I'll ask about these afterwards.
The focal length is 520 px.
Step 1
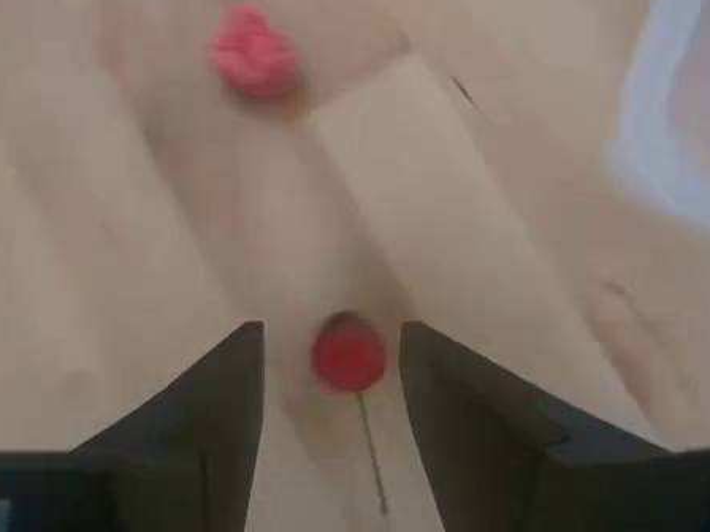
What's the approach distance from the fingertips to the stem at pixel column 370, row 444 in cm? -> 3.3
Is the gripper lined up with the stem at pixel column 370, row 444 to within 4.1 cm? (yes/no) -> No.
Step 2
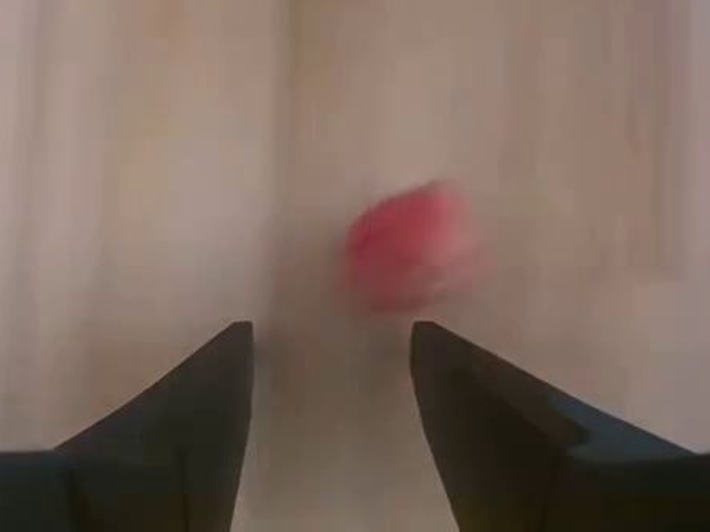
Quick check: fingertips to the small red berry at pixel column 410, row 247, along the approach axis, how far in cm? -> 1.7
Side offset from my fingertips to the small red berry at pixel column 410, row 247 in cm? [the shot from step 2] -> right by 1.7
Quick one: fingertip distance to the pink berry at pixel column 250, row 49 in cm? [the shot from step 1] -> 9.0
